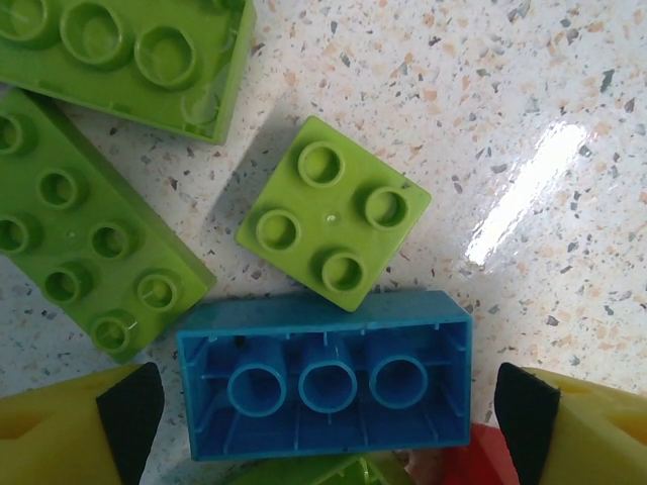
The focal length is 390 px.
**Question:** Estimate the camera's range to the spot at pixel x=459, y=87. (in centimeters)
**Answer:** 9.8 cm

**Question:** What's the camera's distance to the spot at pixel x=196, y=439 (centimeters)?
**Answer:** 8.7 cm

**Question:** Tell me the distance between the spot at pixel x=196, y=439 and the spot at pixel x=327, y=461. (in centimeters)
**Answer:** 3.1 cm

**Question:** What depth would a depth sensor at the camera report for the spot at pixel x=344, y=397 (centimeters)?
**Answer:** 9.0 cm

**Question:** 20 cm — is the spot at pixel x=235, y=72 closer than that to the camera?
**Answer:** Yes

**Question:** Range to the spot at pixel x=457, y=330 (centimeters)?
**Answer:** 8.8 cm

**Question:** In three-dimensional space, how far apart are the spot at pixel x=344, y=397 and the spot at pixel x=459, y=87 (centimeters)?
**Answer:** 8.0 cm

